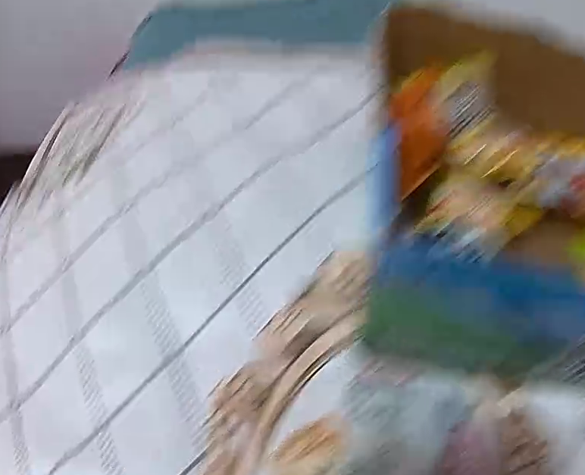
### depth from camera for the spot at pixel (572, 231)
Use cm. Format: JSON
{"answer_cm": 26.5}

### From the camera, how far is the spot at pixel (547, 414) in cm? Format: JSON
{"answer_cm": 22.1}

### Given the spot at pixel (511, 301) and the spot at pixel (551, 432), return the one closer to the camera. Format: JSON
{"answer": "spot at pixel (511, 301)"}

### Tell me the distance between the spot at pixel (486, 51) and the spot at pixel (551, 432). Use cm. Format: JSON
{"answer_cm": 27.1}

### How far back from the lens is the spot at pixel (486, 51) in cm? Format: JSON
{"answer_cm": 32.0}

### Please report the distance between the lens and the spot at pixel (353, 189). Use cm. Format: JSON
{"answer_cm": 31.8}

